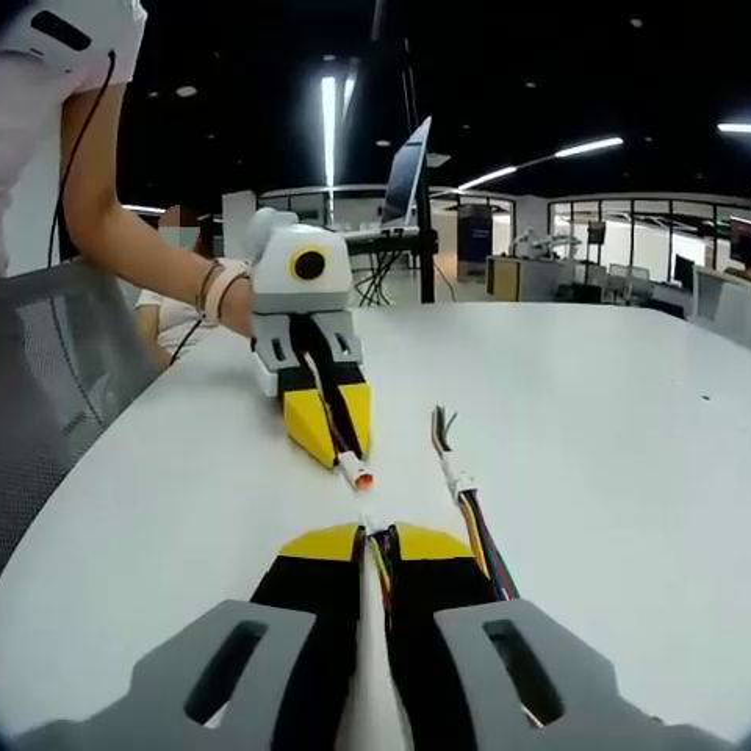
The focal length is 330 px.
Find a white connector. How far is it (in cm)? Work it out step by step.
Location: (352, 468)
Opposite edges: (344, 452), (366, 488)
Size in pixels = sqrt((366 - 344)^2 + (488 - 452)^2) = 42 px
Real size: about 2.3 cm
Distance = focal length * real size / size in pixels = 330 * 2.3 / 42 = 18.1 cm
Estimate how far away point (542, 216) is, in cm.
531.5
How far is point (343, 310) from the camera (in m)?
0.26
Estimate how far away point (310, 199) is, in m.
5.61
